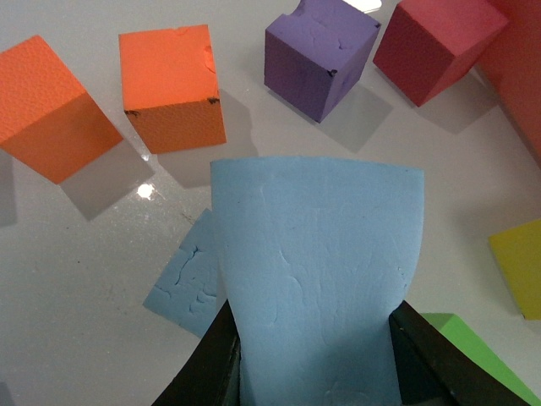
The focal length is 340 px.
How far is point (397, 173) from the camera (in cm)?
8.4
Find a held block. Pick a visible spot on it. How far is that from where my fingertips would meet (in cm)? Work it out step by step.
Where the fingertips would meet: pixel (299, 279), depth ≈ 10.2 cm
Held block: pixel (318, 271), depth ≈ 8.1 cm
Forward = object depth - fingertip depth = 8.1 - 10.2 = -2.1 cm
Right of the fingertips ≈ 0.3 cm
Down from the fingertips ≈ -0.6 cm
Total distance = √(forward² + right² + down²) = √((-2.1)² + 0.3² + (-0.6)²) = 2.2 cm
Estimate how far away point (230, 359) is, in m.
0.07
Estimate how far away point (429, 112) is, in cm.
28.8
